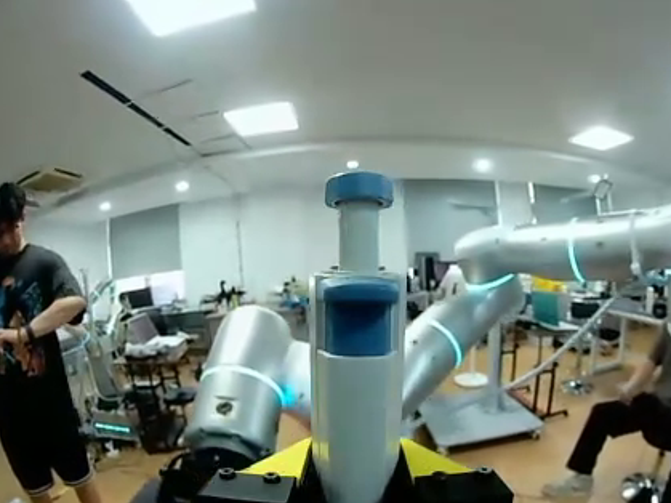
Give me the range from the camera to the pipette seen at 356,346. In centimeters, please. Reply in plain English. The photo places the pipette seen at 356,346 at a depth of 8 cm.
What is the depth value of the point at 617,191 (centimeters)? Reply in plain English. The point at 617,191 has a depth from the camera of 470 cm.
From this vantage point, how far off is the point at 173,217 (centimeters)? Reply in plain English. The distance between the lens and the point at 173,217 is 539 cm.
